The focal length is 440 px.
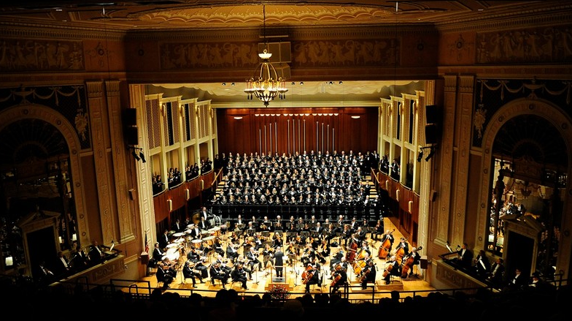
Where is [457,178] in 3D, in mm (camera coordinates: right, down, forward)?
(4312, 458, 10989)

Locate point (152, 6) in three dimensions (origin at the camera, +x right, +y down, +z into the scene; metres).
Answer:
(-2.20, -2.53, 7.17)

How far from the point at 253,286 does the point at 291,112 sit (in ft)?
44.1

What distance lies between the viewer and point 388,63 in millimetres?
11387

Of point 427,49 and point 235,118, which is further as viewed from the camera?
point 235,118

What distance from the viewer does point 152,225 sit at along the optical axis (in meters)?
13.4

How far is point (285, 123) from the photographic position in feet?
78.7

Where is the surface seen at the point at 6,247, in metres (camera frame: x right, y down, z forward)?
(-6.09, 1.89, 9.50)

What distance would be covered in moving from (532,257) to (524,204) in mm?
1107

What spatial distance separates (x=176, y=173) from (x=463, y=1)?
488 inches

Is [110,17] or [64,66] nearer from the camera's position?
[110,17]

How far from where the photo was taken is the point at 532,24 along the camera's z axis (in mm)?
8625

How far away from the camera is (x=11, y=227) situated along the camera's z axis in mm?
9607

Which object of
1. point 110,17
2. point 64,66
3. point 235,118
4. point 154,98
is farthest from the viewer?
point 235,118

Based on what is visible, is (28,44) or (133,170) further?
(133,170)

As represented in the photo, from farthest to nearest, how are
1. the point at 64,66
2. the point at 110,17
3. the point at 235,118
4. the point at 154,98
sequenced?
the point at 235,118, the point at 154,98, the point at 64,66, the point at 110,17

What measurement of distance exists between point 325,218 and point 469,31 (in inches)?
342

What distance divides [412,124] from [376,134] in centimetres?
697

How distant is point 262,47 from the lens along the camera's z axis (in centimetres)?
1119

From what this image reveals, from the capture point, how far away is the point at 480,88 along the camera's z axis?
10175 millimetres

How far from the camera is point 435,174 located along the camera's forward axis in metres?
11.7

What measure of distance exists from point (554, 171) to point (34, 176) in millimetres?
11194

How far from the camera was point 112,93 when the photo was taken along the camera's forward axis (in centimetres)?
1151
